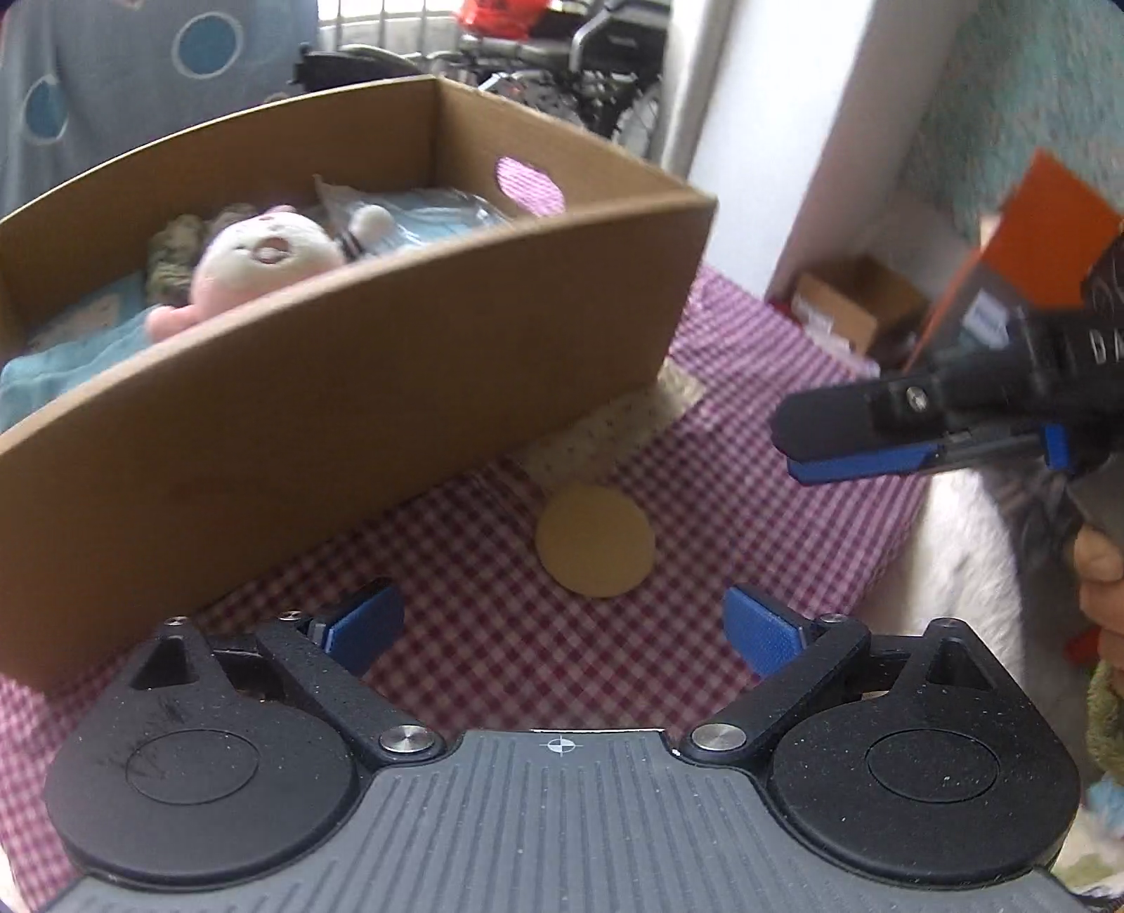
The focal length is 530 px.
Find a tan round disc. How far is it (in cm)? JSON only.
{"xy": [595, 540], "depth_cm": 20.9}
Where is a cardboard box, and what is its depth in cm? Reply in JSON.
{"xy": [876, 290], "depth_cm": 98.2}
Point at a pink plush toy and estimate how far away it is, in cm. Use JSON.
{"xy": [279, 248], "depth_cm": 20.0}
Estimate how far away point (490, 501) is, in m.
0.21
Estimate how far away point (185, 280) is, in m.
0.23
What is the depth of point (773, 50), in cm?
65.9
